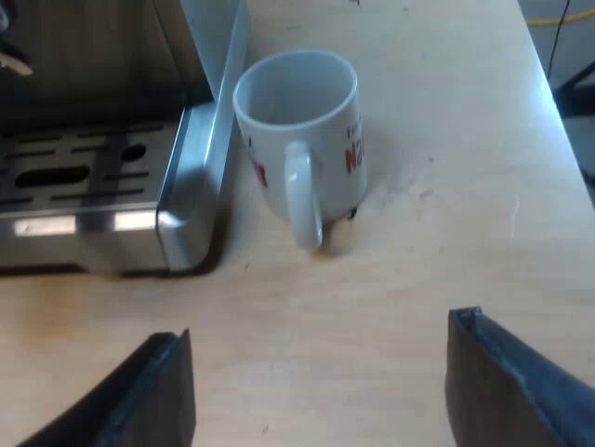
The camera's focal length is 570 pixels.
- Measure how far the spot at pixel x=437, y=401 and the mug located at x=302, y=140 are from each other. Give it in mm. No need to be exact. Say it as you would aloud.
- one hundred seventy millimetres
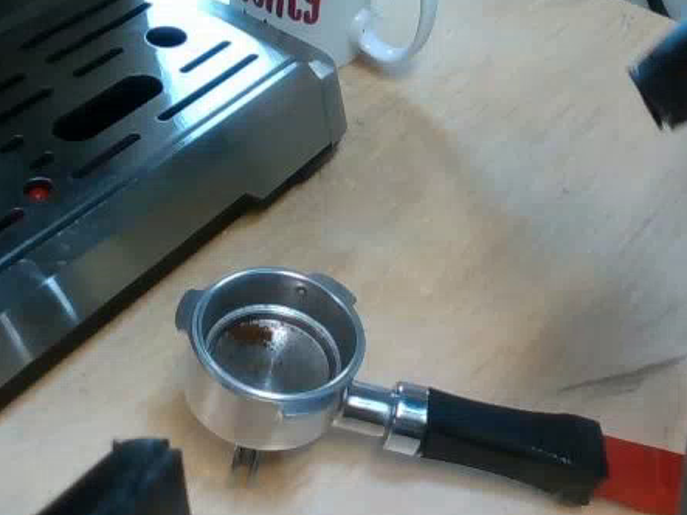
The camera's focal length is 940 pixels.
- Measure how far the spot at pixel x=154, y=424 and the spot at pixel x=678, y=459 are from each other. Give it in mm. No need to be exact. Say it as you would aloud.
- two hundred five millimetres
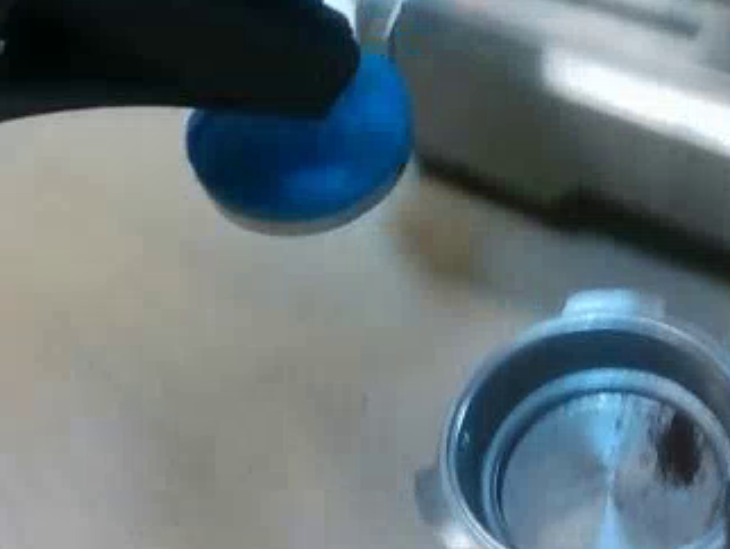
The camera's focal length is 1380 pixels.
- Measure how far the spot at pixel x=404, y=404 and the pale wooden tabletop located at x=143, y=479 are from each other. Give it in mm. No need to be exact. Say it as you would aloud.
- seventy millimetres
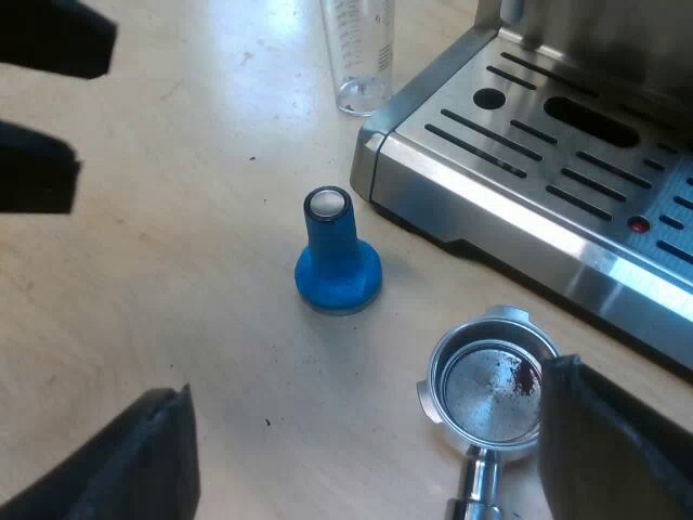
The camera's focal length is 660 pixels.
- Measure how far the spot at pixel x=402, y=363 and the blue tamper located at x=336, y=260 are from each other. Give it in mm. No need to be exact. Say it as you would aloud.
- sixty-six millimetres
